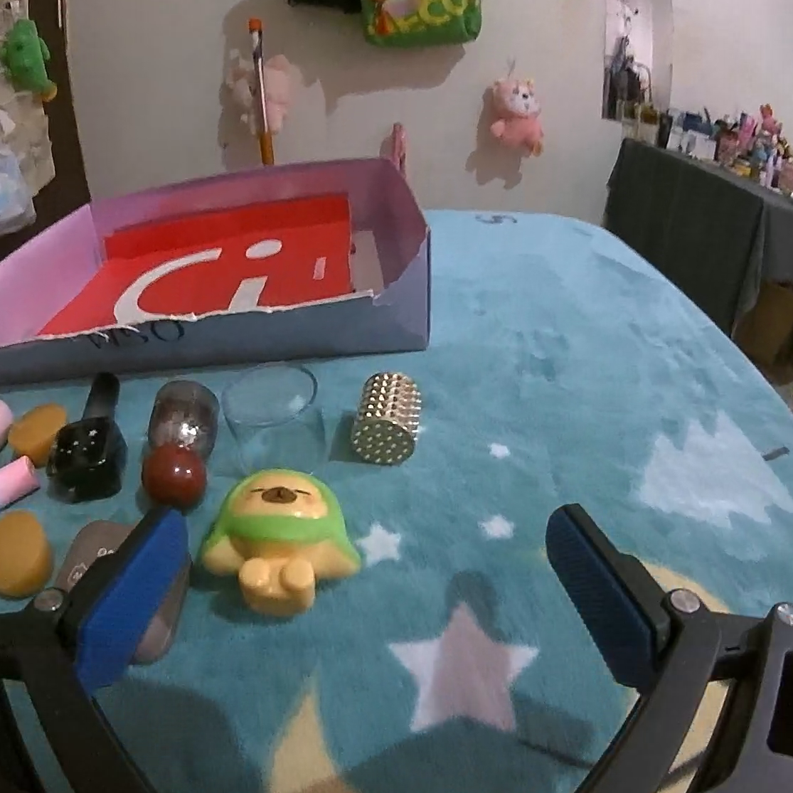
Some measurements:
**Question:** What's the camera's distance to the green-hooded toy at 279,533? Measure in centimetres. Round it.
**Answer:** 11 centimetres.

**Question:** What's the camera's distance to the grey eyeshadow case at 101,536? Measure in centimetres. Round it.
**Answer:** 13 centimetres.

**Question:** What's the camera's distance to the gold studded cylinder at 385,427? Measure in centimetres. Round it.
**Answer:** 16 centimetres.

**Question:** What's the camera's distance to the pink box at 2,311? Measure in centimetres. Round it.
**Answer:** 25 centimetres.

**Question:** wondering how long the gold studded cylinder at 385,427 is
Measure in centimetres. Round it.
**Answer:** 4 centimetres.

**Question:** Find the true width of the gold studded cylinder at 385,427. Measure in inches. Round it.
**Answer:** 1 inch.

